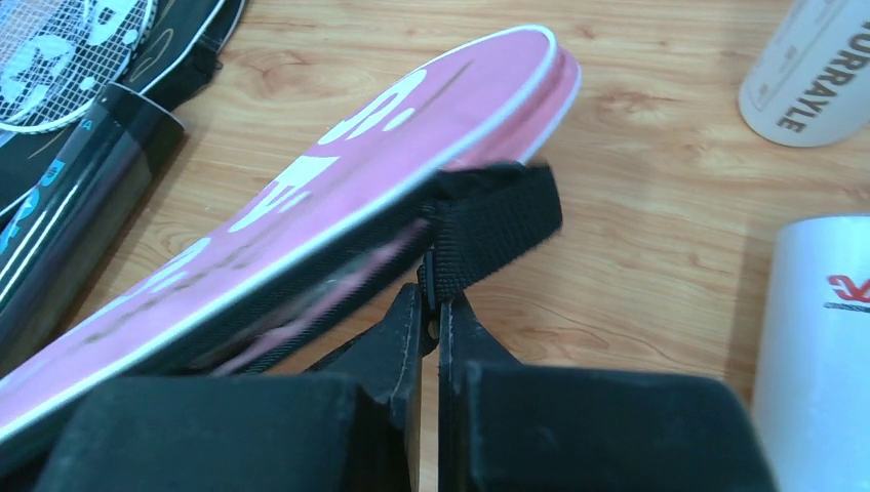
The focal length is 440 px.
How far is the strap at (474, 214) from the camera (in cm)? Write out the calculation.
Real size ≈ 3.1 cm
Endpoints: (448, 172), (506, 265)
Size in pixels = √((506 − 448)² + (265 − 172)²) = 110 px
Distance from the camera = focal length × real size / size in pixels = 440 × 3.1 / 110 = 12.4 cm
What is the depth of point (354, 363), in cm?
8.3
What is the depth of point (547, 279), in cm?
29.2
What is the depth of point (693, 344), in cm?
25.9
